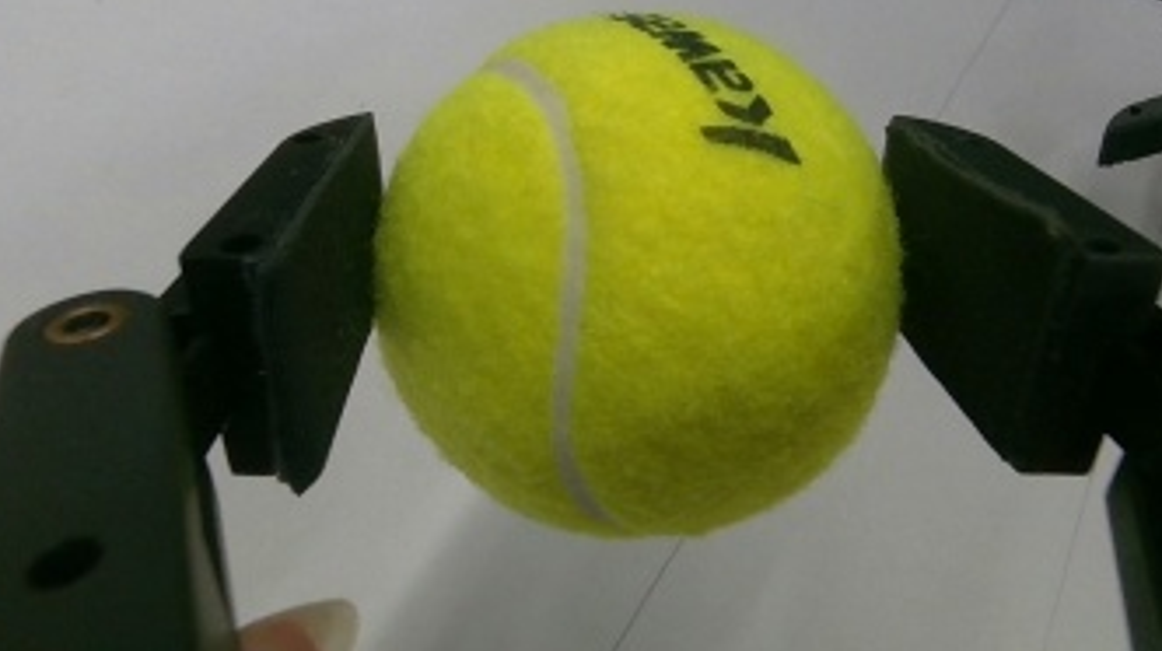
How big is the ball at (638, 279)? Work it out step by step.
Physical size ~ 5.3 cm
Edges: (638, 15), (638, 533)
Size in pixels = 533 - 15 = 518 px
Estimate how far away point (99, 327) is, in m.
0.070
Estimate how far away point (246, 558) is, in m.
0.173
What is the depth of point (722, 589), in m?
0.189
